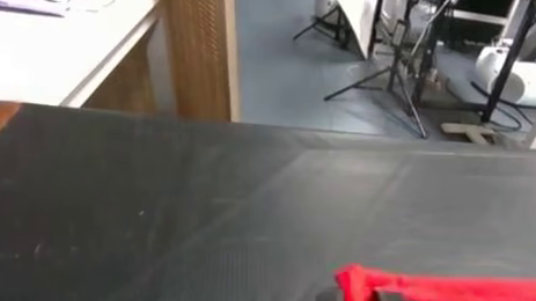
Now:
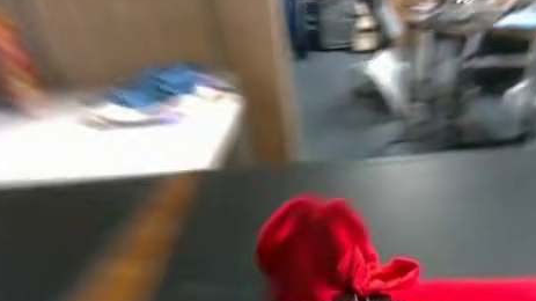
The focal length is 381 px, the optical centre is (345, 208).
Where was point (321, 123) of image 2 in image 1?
[270, 48]
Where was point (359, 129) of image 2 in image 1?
[312, 64]
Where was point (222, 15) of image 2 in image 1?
out of view
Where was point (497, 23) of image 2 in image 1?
out of view
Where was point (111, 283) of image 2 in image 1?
out of view
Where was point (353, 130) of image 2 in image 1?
[305, 64]
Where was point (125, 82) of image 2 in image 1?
out of view
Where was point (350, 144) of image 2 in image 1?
[299, 80]
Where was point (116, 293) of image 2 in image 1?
out of view
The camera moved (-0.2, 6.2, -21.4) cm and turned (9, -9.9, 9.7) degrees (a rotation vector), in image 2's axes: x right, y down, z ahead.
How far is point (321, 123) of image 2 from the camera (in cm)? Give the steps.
Match in image 1: (270, 48)
Lens distortion: small
Without the rotation = (270, 48) rotated by (-9, 9.9, -9.7) degrees = (319, 125)
Shift in x = 319 − 321 = -2 px, too small to triangulate
Depth ≈ 320.1 cm
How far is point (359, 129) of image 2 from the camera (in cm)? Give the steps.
Match in image 1: (312, 64)
Lens distortion: small
Without the rotation = (312, 64) rotated by (-9, 9.9, -9.7) degrees = (360, 131)
Shift in y = 131 − 129 = 2 px, too small to triangulate
Depth ≈ 297.0 cm
